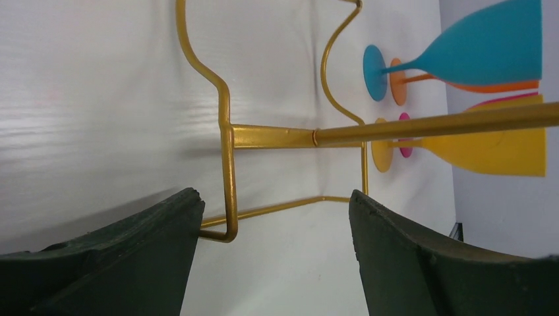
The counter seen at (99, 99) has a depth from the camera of 13.5 cm.
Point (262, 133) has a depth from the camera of 17.7 cm.
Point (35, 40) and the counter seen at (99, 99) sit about 3.1 cm from each other.
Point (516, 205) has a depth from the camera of 71.8 cm.
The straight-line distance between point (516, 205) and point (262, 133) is 82.3 cm.
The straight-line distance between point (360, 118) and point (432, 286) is 28.4 cm.
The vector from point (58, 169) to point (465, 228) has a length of 93.6 cm.
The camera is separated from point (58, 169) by 12.2 cm.
